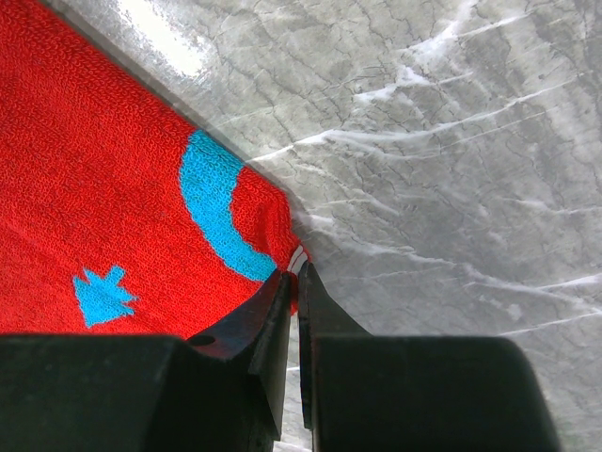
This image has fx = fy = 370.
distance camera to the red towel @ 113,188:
5.3in.
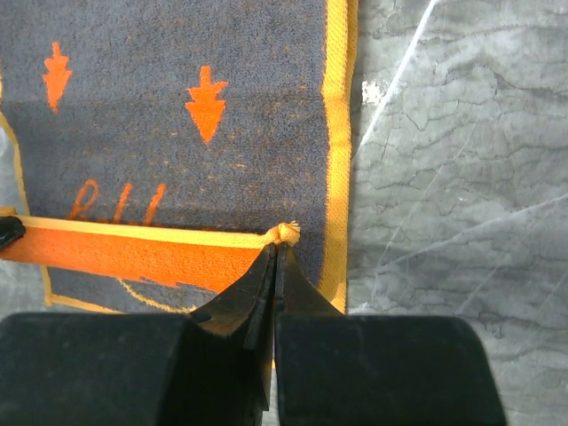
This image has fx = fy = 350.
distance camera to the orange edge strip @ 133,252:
8.2in.
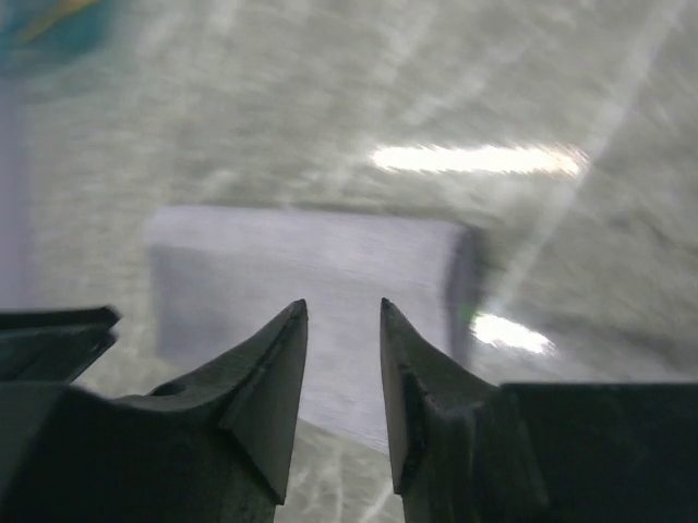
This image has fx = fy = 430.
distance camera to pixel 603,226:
6.5in.
